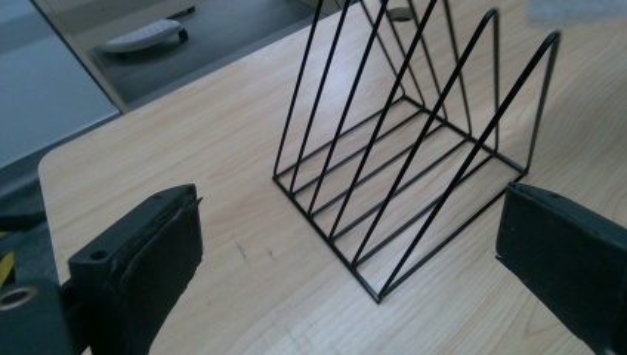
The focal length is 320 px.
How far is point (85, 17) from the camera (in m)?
1.083
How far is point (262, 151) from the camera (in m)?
0.362
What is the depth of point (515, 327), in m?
0.228
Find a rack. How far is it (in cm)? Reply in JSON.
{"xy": [379, 172], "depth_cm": 32.4}
